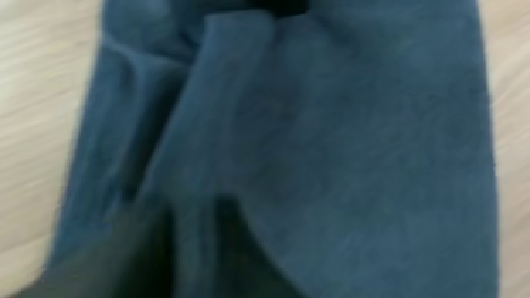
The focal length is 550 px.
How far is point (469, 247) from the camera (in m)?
0.213
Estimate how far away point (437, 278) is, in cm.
20.3
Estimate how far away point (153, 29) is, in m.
0.232
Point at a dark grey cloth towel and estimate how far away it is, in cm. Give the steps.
Location: (337, 117)
Edges: (94, 79), (492, 163)
Apparent size = sqrt((492 - 94)^2 + (163 - 79)^2) = 407 px
Real size ≈ 17.1 cm
Distance from the camera = focal length * real size / apparent size = 550 * 17.1 / 407 = 23.1 cm
